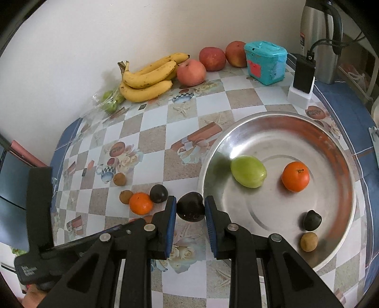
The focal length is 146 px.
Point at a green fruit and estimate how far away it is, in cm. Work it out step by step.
Position in the image: (247, 171)
Edge pixels: (248, 155), (248, 188)
Apparent size = 188 - 155 = 33 px
True size ~ 4.0 cm
Depth = focal length * true size / apparent size = 146 * 4.0 / 33 = 17.7 cm
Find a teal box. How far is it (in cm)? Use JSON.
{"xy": [265, 62], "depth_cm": 20.7}
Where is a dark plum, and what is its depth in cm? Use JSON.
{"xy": [190, 207], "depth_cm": 11.8}
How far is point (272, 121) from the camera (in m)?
0.191
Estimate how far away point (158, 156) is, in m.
0.262
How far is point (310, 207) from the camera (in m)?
0.142
